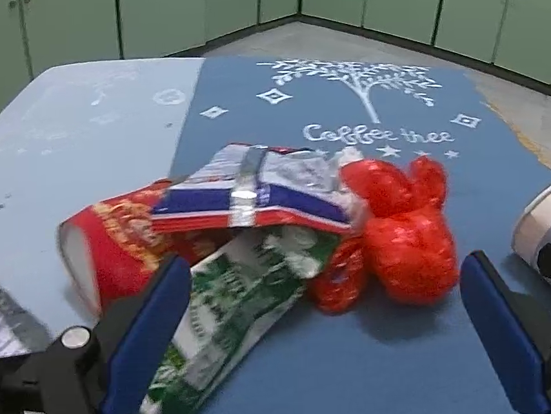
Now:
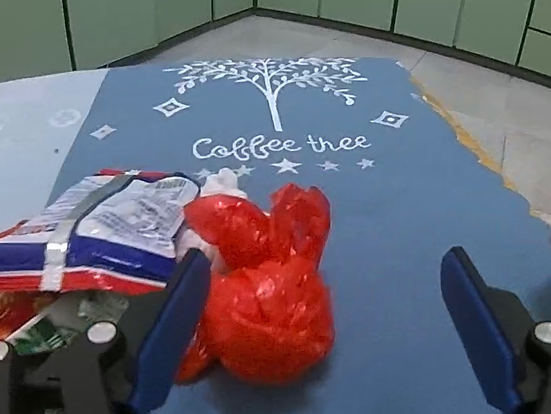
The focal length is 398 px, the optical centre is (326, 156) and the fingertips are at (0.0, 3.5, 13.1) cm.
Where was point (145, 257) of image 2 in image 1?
[319, 203]
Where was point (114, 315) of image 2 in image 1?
[296, 247]
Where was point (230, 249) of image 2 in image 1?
[380, 202]
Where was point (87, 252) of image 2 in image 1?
[276, 196]
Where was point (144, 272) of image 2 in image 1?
[321, 214]
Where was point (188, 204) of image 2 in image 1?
[342, 167]
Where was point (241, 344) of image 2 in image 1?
[409, 265]
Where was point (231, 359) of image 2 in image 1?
[399, 278]
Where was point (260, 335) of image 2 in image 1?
[422, 258]
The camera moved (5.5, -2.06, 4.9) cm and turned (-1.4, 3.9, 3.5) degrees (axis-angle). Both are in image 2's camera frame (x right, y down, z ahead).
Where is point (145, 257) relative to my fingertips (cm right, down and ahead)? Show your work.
Same point in image 1: (319, 203)
Lens distortion: too large to triangulate
Estimated depth ~ 13.6 cm
Right of the camera ~ -6.9 cm
Down from the camera ~ 3.8 cm
From the fingertips = (right, down, depth) - fingertips = (-6.9, 3.8, 13.6) - (0.0, 3.5, 13.1) = (-6.9, 0.3, 0.5) cm
Is that point where the fingertips would close? no
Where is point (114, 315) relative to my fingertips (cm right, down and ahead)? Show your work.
Same point in image 1: (296, 247)
Lens distortion: too large to triangulate
Estimated depth ~ 12.1 cm
Right of the camera ~ -7.7 cm
Down from the camera ~ 5.8 cm
From the fingertips = (right, down, depth) - fingertips = (-7.7, 5.8, 12.1) - (0.0, 3.5, 13.1) = (-7.7, 2.3, -1.0) cm
Is that point where the fingertips would close? no
